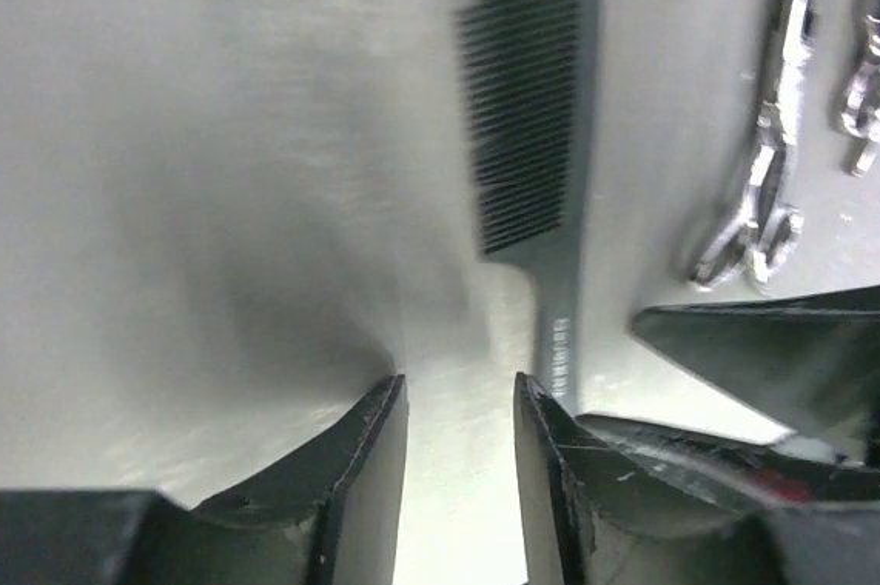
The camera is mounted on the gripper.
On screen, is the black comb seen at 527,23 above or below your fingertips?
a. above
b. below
a

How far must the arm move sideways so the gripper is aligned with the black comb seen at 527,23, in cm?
right: 1.4 cm

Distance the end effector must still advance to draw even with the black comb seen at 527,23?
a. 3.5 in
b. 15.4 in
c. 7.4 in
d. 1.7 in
d

